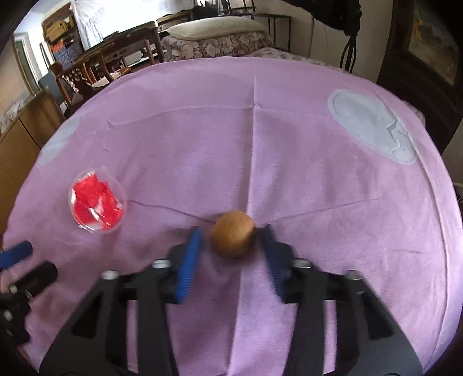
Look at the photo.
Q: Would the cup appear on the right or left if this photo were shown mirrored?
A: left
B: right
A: B
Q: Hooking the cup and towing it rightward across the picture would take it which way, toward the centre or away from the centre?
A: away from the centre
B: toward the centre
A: B
